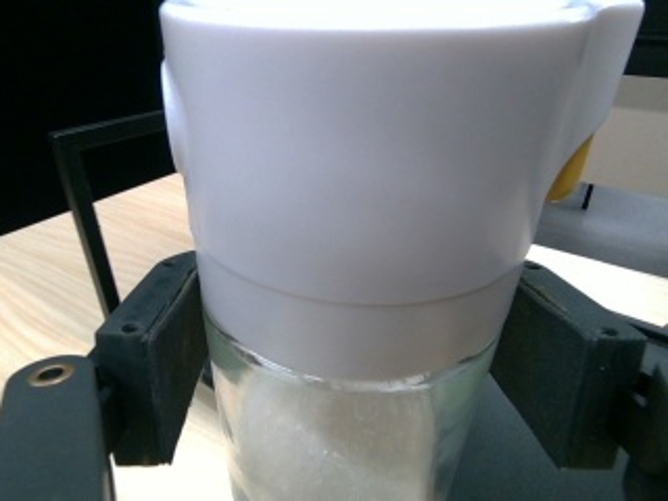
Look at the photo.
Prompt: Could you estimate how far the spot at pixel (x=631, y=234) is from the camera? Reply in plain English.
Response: Approximately 187 cm.

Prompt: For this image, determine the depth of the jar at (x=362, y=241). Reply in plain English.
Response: Roughly 5 cm.

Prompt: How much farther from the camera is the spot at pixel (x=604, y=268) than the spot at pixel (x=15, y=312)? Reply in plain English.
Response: Depth difference is 9 cm.

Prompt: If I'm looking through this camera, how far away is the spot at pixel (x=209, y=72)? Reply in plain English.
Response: Depth: 4 cm.

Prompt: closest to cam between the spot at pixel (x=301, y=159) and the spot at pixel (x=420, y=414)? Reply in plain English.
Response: The spot at pixel (x=301, y=159).

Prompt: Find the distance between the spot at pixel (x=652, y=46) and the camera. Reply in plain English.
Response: Estimated at 24 cm.

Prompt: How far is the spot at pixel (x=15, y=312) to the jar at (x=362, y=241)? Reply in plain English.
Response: Straight line: 36 cm.

